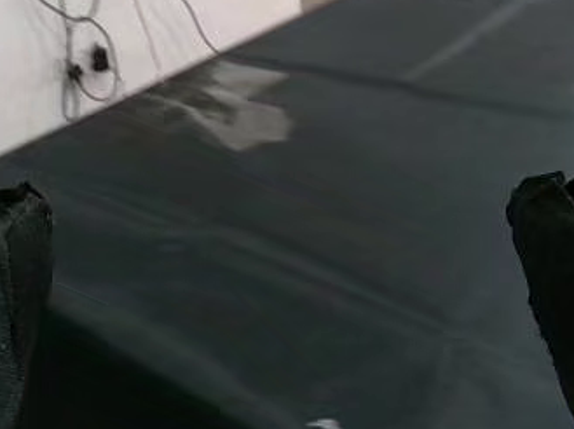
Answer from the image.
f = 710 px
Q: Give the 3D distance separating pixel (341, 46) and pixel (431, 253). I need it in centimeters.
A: 26.6cm
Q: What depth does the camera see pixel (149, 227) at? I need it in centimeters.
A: 31.4cm
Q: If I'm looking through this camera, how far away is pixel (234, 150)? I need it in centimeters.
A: 38.0cm
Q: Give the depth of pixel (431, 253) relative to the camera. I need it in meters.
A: 0.294m
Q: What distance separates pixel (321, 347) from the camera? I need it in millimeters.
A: 248mm
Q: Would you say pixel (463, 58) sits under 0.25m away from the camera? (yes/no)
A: no
